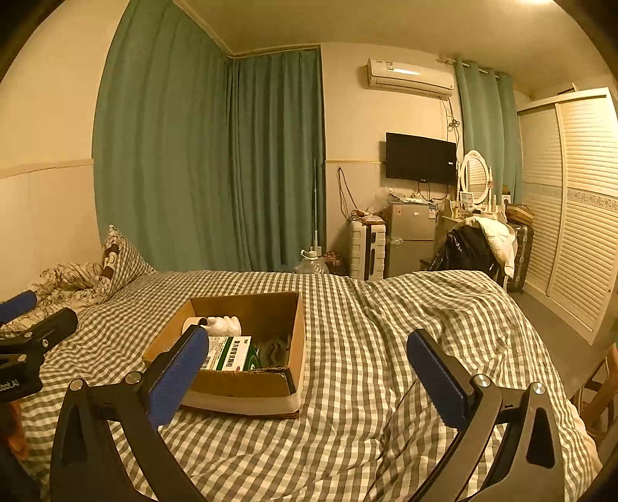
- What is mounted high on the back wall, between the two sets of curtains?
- It is a white air conditioner.
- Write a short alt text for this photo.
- A robot gripper's view of a bedroom, with an open box of items sitting on a checked bed.
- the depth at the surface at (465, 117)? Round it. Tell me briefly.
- I'd say 67 inches.
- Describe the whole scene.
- This is a bedroom seen over a bed with checked covers, with an open cardboard box of items on top and dark gripper fingers with blue pads in the foreground. Behind the bed are green curtains, a silver suitcase, a small fridge, a wall-mounted screen and an oval mirror. A white louvered wardrobe stands on the right.
